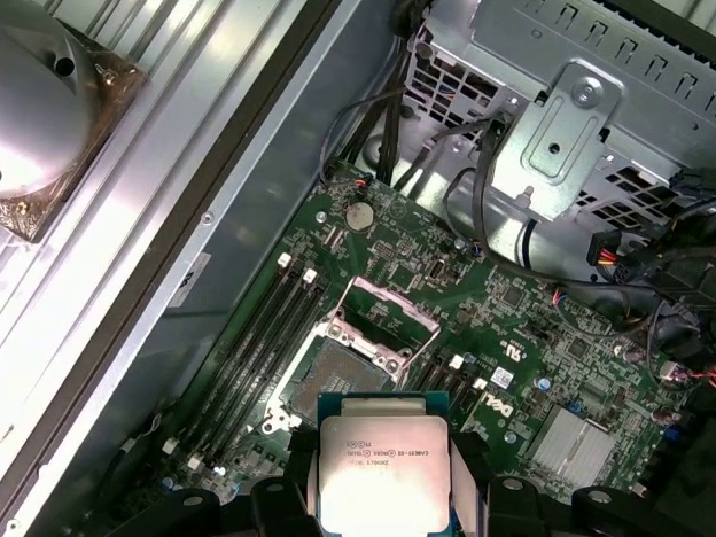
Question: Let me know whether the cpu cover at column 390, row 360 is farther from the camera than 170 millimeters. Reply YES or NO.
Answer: YES

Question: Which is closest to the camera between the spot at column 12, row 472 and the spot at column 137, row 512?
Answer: the spot at column 12, row 472

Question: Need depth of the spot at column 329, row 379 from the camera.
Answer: 317 millimeters

